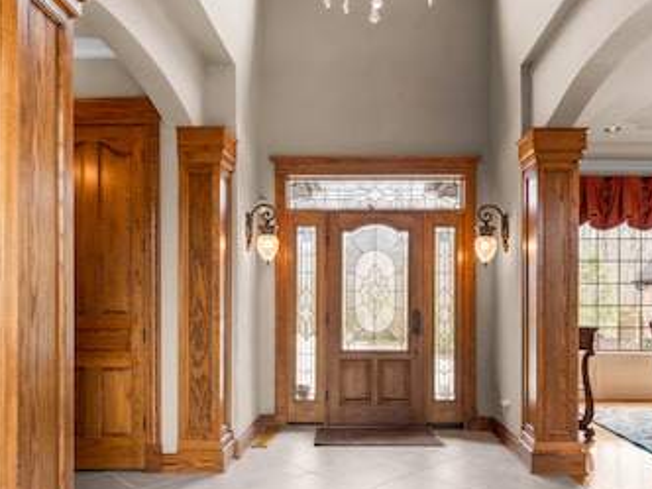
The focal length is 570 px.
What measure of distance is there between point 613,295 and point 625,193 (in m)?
1.34

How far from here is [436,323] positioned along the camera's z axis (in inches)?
221

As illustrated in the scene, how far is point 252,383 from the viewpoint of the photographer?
204 inches

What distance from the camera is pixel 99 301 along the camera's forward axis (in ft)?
13.9

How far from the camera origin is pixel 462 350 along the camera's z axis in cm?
546

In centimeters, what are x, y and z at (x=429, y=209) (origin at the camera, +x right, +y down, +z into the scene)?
(104, -33, 572)

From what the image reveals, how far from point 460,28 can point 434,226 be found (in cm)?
194

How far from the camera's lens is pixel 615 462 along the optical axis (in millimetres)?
4169

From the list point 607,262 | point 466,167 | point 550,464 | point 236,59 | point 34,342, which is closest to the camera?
point 34,342

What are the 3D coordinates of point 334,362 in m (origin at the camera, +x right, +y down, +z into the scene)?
(0.10, 1.19, 5.65)

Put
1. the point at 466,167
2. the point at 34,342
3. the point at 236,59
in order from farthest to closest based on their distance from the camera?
the point at 466,167 → the point at 236,59 → the point at 34,342

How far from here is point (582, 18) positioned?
348cm

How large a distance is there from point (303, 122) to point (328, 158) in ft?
1.46

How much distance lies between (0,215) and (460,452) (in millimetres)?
3837

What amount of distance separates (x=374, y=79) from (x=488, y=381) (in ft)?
10.4

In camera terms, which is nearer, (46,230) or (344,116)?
(46,230)

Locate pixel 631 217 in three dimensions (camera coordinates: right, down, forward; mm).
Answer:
(3858, -331, 7076)

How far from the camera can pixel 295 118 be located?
5.85 metres

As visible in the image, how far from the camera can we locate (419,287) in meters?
5.65

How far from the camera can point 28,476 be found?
176cm

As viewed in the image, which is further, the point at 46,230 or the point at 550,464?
the point at 550,464

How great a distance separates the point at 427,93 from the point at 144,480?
4254 millimetres

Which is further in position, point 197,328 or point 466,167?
point 466,167
